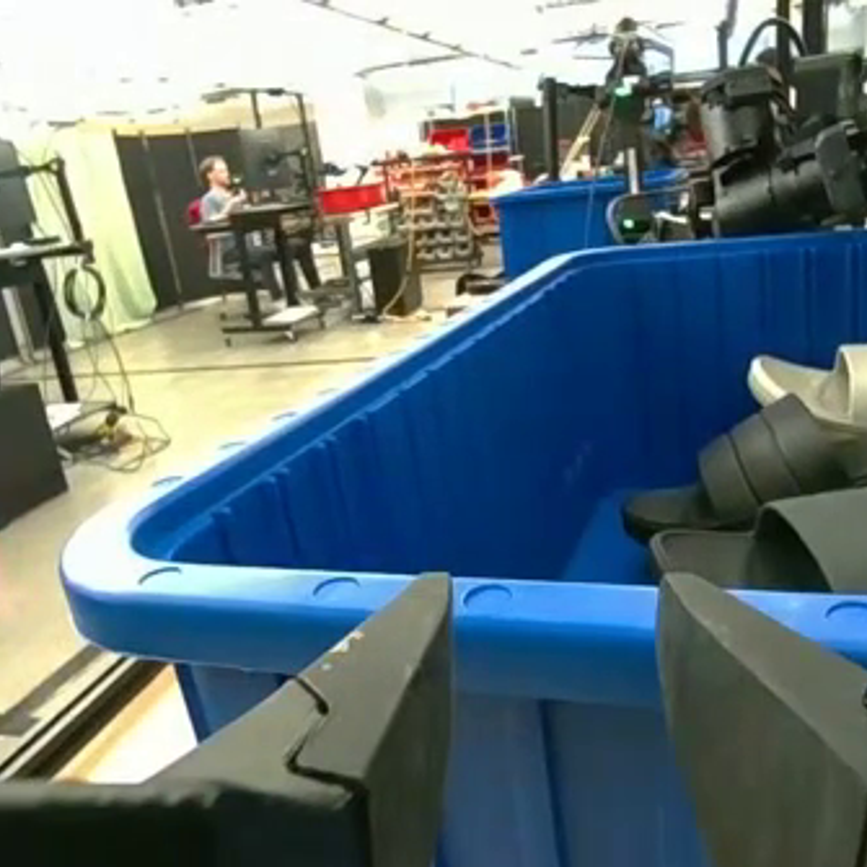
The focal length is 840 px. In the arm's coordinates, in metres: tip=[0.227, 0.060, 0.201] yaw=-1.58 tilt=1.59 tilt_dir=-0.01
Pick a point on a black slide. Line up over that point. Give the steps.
Black slide: pixel (775, 461)
Where the gripper would land: (589, 783)
Gap right in the picture ≈ 0.133 m
Gap up in the picture ≈ 0.354 m
Picture right, in the arm's axes = (cos(yaw), sin(yaw)) = (cos(-1.58), sin(-1.58)) = (-0.009, -1.000)
Picture up, in the arm's axes = (-sin(yaw), cos(yaw)) = (1.000, -0.009)
Move = gap right × picture right + gap up × picture up = 0.133 × (-0.009, -1.000) + 0.354 × (1.000, -0.009) = (0.353, -0.136) m
Goal = tip + move = (0.227, 0.060) + (0.353, -0.136) = (0.580, -0.076) m
Length of the move = √(0.353² + (-0.136)²) = 0.378 m
Lined up to begin with (within 0.02 m)? 0.378 ≥ 0.02, so no
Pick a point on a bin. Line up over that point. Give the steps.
Bin: pixel (456, 469)
Where the gripper would land: (589, 783)
Gap right in the picture ≈ -0.044 m
Gap up in the picture ≈ 0.322 m
Picture right, in the arm's axes = (cos(yaw), sin(yaw)) = (cos(-1.58), sin(-1.58)) = (-0.009, -1.000)
Picture up, in the arm's axes = (-sin(yaw), cos(yaw)) = (1.000, -0.009)
Move = gap right × picture right + gap up × picture up = -0.044 × (-0.009, -1.000) + 0.322 × (1.000, -0.009) = (0.322, 0.041) m
Goal = tip + move = (0.227, 0.060) + (0.322, 0.041) = (0.549, 0.101) m
Length of the move = √(0.322² + 0.041²) = 0.325 m
Lined up to begin with (within 0.02 m)? 0.325 ≥ 0.02, so no
